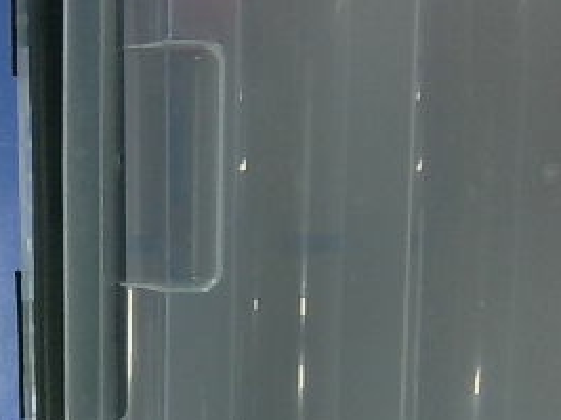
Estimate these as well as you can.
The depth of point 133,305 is 34 cm.
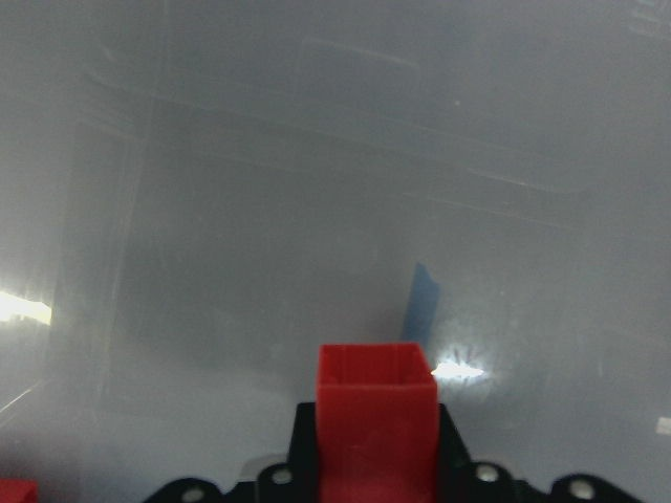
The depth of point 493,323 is 17 cm.
